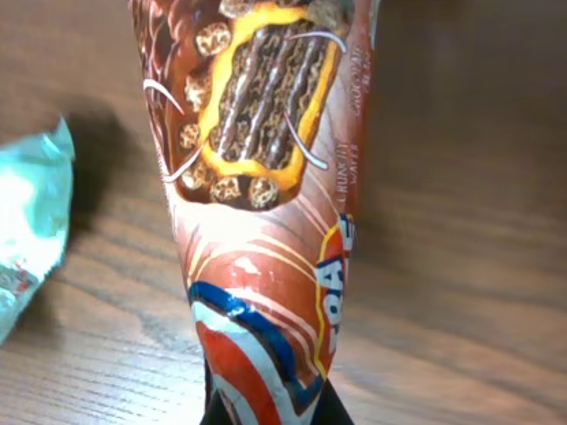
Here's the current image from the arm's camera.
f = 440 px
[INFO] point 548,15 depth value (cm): 19.9
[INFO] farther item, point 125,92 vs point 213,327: point 125,92
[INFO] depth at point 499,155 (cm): 19.4
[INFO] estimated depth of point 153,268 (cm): 19.6
